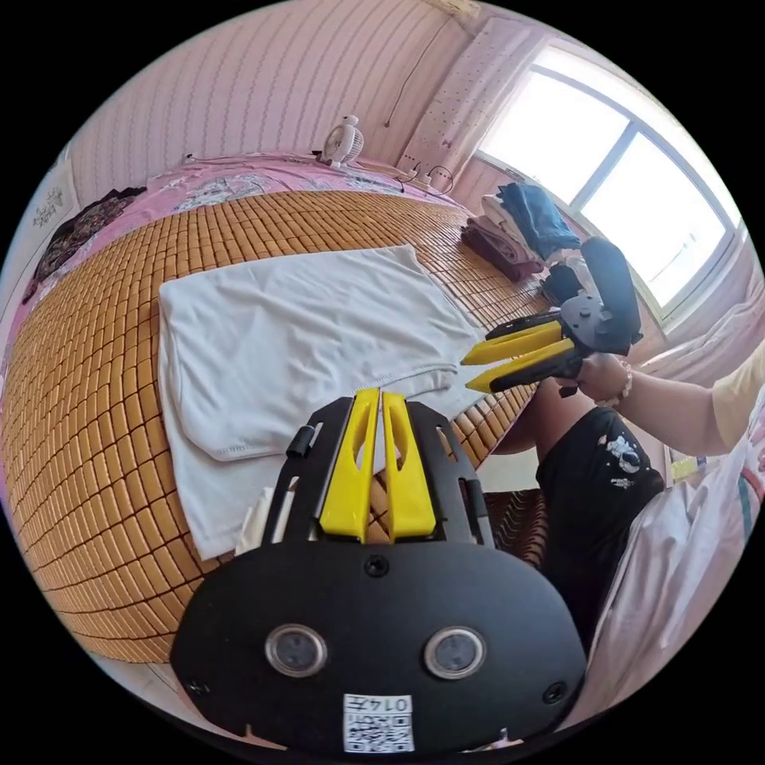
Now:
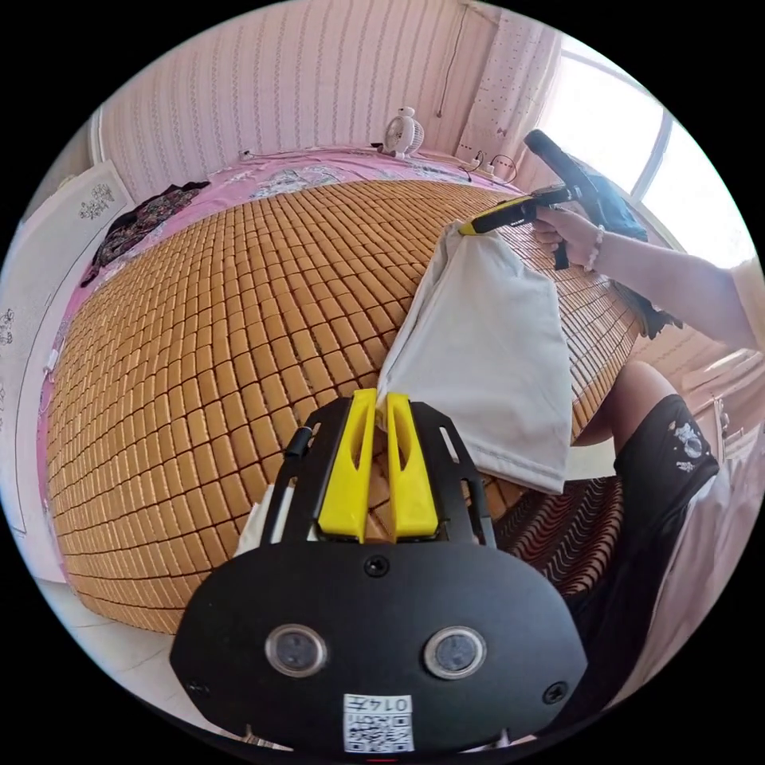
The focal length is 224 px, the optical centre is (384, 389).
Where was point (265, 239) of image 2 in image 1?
[172, 261]
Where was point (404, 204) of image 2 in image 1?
[320, 217]
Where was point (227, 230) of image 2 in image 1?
[143, 249]
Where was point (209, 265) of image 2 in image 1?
[120, 291]
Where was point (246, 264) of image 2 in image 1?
[149, 291]
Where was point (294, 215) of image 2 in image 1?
[206, 232]
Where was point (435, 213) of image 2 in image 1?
[351, 227]
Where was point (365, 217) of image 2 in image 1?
[274, 233]
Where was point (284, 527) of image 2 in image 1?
on the gripper
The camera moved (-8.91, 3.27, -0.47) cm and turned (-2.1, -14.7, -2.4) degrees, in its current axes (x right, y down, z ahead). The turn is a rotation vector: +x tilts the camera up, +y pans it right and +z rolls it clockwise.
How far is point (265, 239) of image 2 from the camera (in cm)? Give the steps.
Match in image 1: (172, 261)
Lens distortion: too large to triangulate
Estimated depth ~ 40.8 cm
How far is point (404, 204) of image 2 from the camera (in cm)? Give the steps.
Match in image 1: (320, 217)
Lens distortion: too large to triangulate
Estimated depth ~ 56.0 cm
